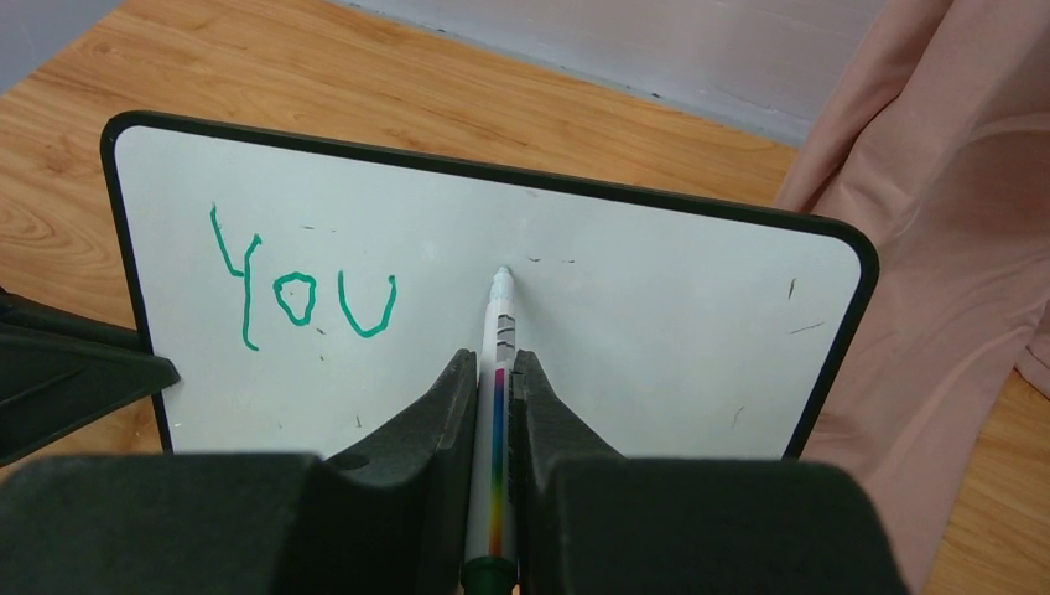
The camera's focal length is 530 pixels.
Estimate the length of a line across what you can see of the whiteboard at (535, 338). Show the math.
True size ≈ 29.6 cm
Opposite edges: (129, 276), (829, 384)
Size in pixels = √((829 - 129)² + (384 - 276)²) = 708 px
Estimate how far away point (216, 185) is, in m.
0.211
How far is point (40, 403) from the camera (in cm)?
23.0
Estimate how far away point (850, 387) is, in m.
0.259
